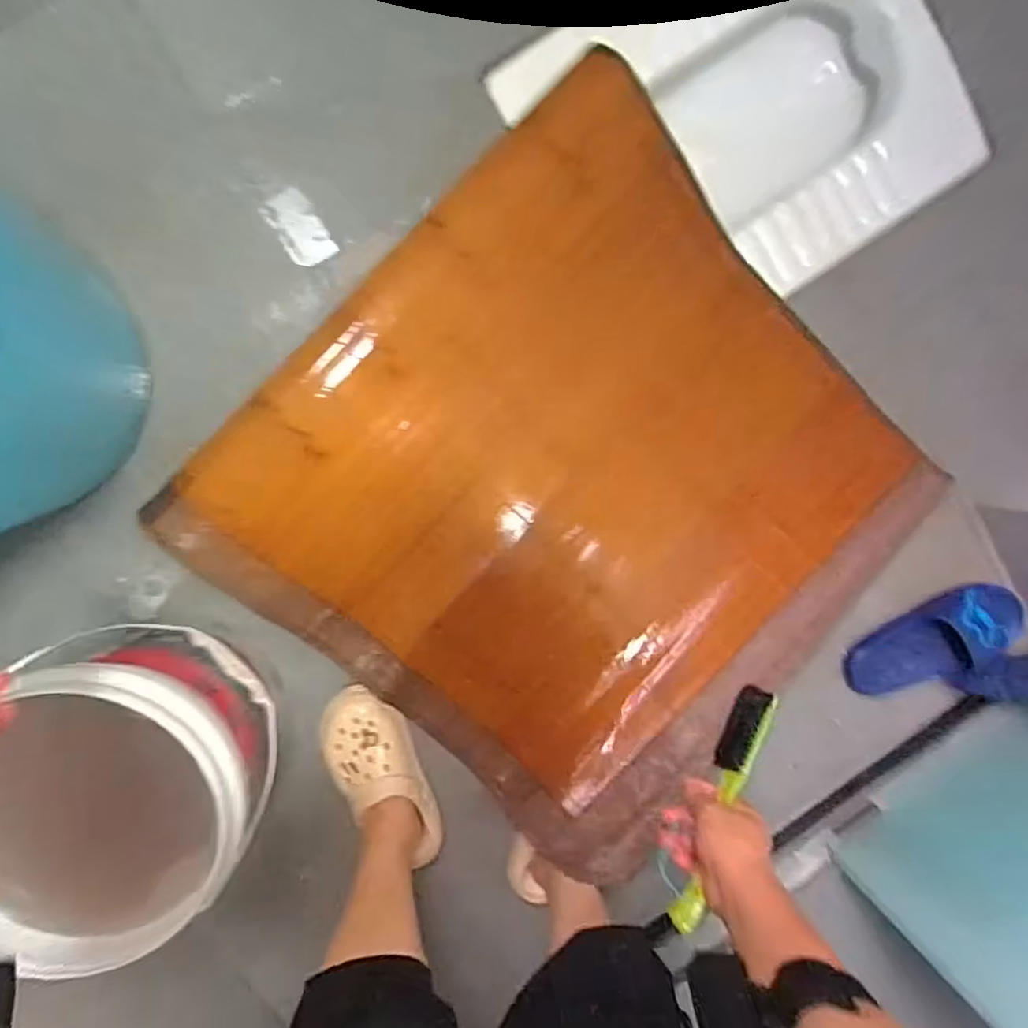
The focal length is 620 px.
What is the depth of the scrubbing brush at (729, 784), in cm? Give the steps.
Edge pixels: (761, 688), (657, 947)
Physical span parallel to the image plane ≈ 24.3 cm
Span in pixels = sqrt((761 - 657)^2 + (947 - 688)^2) = 279 px
Depth = focal length * physical span / span in pixels = 620 * 24.3 / 279 = 54.0 cm
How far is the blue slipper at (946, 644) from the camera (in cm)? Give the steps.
Edge pixels: (844, 655), (1027, 665)
Physical span parallel to the image plane ≈ 28.1 cm
Span in pixels = sqrt((1027 - 844)^2 + (665 - 655)^2) = 183 px
Depth = focal length * physical span / span in pixels = 620 * 28.1 / 183 = 95.2 cm
